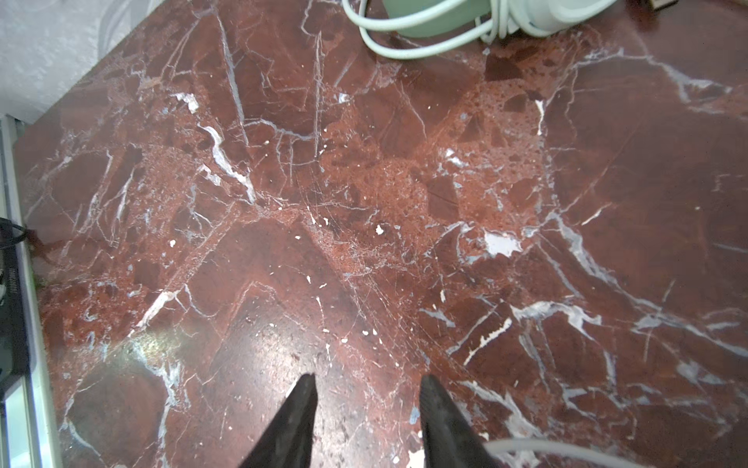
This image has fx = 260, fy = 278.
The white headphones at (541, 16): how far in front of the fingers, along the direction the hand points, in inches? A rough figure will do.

Close to 6 in.

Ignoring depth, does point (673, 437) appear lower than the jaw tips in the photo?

Yes.

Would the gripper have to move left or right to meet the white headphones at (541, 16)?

Right, judging by the image.

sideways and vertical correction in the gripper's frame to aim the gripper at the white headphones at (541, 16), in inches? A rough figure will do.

Shift 5 in to the right and 5 in up.

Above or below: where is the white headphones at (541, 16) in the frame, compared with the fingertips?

In the frame, the white headphones at (541, 16) is above the fingertips.

